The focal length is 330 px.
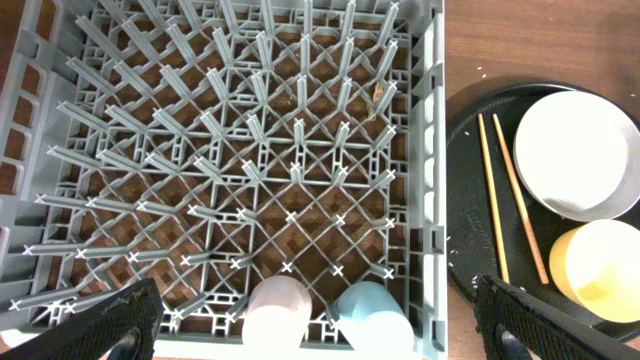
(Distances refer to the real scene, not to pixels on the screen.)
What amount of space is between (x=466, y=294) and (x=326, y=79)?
1.140ft

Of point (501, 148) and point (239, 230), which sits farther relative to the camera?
point (501, 148)

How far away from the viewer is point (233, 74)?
46.1 centimetres

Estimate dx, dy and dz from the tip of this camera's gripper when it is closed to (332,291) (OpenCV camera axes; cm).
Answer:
(1.6, 10.6, 31.3)

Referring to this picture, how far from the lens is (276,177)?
43.5 cm

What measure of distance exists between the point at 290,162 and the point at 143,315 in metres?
0.360

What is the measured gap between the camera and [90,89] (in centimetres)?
44.7

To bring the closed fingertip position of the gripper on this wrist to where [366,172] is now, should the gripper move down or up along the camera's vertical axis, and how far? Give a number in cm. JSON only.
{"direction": "up", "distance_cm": 4.4}

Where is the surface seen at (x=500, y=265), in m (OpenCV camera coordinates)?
(0.240, 0.114, 0.431)

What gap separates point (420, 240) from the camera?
38.7 cm

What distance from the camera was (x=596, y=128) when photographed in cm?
47.2

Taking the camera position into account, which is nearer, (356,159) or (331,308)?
(331,308)

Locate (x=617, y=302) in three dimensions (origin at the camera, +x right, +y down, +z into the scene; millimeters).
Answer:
(375, 154, 407)

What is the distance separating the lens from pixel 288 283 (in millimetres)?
367

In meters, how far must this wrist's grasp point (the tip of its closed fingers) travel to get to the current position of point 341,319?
0.292

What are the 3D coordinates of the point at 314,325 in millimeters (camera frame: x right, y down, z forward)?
(-8, 180, 401)

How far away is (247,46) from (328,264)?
323 mm

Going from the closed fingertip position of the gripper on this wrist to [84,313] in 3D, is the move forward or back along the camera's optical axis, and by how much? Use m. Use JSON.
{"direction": "back", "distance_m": 0.024}

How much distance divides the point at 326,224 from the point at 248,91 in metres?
0.215

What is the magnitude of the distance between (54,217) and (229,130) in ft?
0.809

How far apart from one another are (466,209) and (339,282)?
201mm

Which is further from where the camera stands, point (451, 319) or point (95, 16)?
point (95, 16)

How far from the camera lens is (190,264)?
396 millimetres

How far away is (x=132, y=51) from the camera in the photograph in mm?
457

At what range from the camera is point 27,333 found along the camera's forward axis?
0.372 metres
